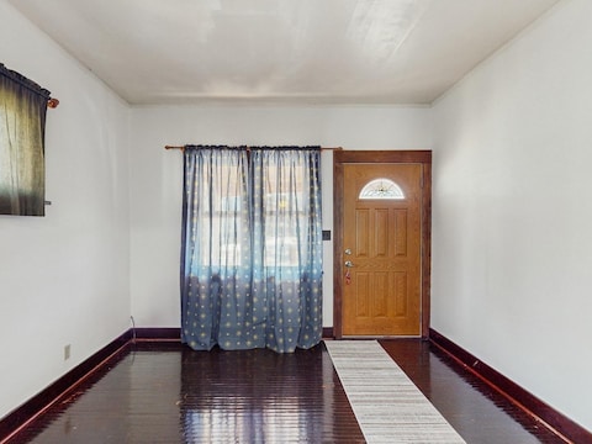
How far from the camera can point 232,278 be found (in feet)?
12.7

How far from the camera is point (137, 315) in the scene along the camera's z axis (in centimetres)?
400

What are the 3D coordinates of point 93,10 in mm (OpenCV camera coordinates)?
(-1300, -1353, 2175)

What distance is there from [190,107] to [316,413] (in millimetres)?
3355

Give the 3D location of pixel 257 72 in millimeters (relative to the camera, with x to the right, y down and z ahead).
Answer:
(-355, -1343, 3134)

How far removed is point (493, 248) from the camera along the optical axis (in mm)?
3023

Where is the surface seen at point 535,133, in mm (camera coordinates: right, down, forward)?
(1662, -615, 2553)

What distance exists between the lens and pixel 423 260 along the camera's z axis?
13.8ft

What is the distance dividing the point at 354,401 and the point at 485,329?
1323mm

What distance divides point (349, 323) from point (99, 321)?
2.67 m

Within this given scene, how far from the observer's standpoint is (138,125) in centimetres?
398

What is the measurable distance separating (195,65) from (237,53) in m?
0.44

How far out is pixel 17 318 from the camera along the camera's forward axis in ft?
7.16

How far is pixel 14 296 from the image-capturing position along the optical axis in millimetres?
2154

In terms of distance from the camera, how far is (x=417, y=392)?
2906mm

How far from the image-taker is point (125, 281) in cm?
385

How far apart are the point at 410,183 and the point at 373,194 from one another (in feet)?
1.47

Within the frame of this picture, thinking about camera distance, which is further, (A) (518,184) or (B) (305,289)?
(B) (305,289)

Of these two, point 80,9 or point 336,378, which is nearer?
point 80,9

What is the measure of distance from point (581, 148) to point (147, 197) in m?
3.88

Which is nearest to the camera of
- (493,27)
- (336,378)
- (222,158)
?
(493,27)

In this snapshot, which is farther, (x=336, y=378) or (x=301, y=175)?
(x=301, y=175)

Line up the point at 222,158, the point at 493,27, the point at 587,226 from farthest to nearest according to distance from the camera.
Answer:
1. the point at 222,158
2. the point at 493,27
3. the point at 587,226
